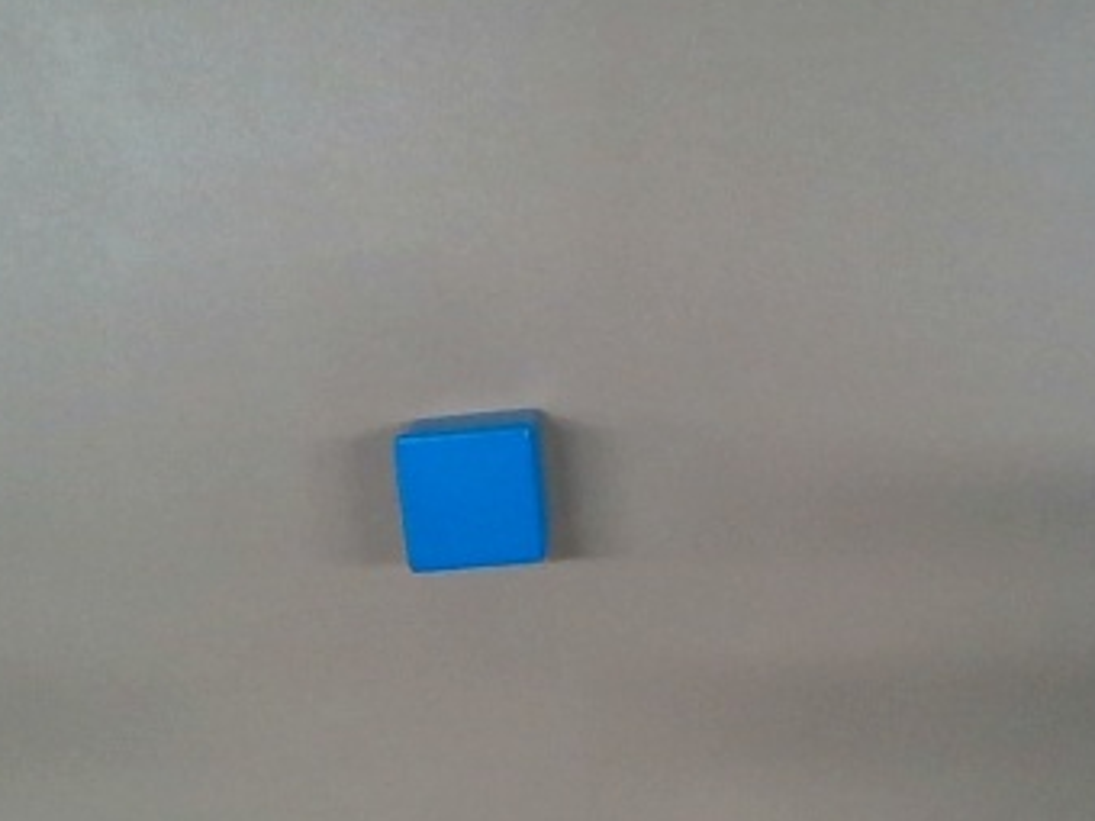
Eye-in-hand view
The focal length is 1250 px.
| estimated width of the bright blue block at pixel x=475, y=494 | 50 mm |
